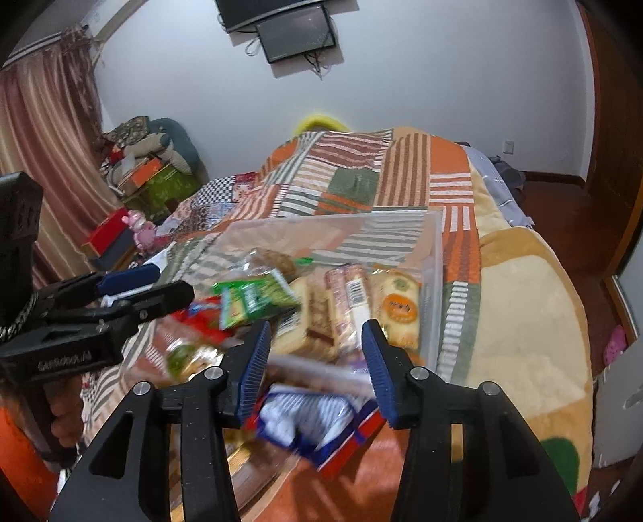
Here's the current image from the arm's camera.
Out of the spot at pixel <252, 94> and the spot at pixel <448, 304>, the one further from the camera is the spot at pixel <252, 94>.
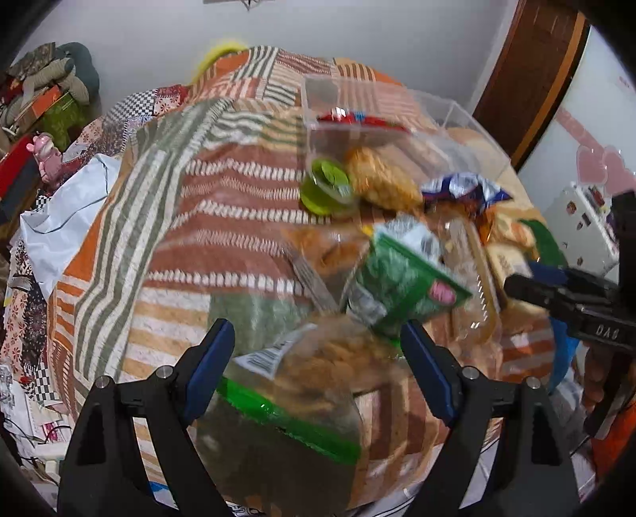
Out of the spot at pixel <506, 177> and the spot at pixel <393, 373>, the one further from the camera is the spot at pixel <506, 177>.
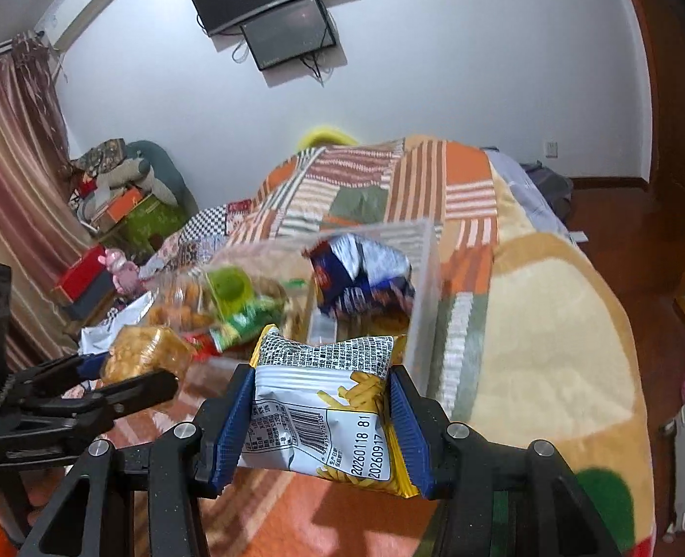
Out of the spot at pixel <427, 91> and the spot at pixel <172, 450>, the one further from the camera is the spot at pixel <427, 91>.
